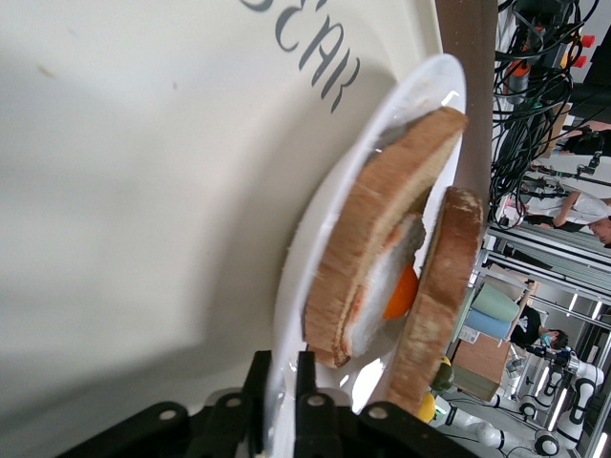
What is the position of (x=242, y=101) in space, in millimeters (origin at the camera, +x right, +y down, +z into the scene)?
(-20, -41, 115)

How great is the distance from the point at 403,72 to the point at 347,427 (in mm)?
186

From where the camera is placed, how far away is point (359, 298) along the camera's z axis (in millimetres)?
159

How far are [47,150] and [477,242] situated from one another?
6.05 inches

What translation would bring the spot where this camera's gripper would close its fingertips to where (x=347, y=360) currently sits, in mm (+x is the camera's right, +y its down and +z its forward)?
(30, 4, 27)

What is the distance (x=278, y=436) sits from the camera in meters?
0.147

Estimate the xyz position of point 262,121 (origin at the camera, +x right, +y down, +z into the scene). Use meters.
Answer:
(-0.016, -0.038, 0.126)

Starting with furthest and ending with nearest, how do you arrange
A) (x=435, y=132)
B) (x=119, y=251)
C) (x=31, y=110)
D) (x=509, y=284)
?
1. (x=509, y=284)
2. (x=435, y=132)
3. (x=119, y=251)
4. (x=31, y=110)

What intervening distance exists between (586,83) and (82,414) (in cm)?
103.2

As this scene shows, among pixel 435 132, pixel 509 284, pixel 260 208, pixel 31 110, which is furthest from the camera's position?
pixel 509 284

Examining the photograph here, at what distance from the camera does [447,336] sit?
163 millimetres

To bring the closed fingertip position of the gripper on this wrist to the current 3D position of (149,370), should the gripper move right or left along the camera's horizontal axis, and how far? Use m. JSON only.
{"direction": "left", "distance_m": 0.041}

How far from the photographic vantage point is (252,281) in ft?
0.502

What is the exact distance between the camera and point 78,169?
3.15 inches

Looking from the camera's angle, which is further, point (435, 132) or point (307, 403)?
point (435, 132)

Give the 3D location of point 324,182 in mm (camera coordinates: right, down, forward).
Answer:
(7, -23, 168)

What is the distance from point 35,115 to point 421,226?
15.4cm

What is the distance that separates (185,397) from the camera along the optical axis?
5.52 inches

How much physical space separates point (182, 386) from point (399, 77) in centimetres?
19.1

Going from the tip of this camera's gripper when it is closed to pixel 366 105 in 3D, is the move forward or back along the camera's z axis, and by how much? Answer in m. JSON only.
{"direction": "forward", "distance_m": 0.022}

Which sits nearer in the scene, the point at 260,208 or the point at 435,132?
the point at 260,208

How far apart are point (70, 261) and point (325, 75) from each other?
11.2 cm

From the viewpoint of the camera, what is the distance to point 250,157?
127 millimetres

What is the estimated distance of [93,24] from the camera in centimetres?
7.3

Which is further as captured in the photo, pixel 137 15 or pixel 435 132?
pixel 435 132

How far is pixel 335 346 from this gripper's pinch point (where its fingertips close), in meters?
0.026

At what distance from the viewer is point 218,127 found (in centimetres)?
11.0
